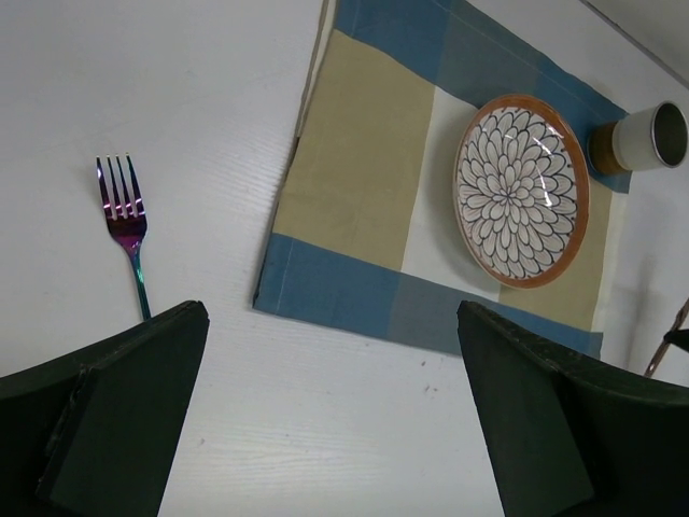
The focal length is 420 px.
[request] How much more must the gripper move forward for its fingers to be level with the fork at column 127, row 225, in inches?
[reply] It's 5.3 inches.
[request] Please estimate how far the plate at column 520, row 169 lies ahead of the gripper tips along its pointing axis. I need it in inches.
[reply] About 11.9 inches along the axis.
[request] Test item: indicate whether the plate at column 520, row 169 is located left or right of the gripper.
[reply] From what I can see, right.
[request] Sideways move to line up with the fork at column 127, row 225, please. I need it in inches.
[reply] Maybe 6.1 inches left.
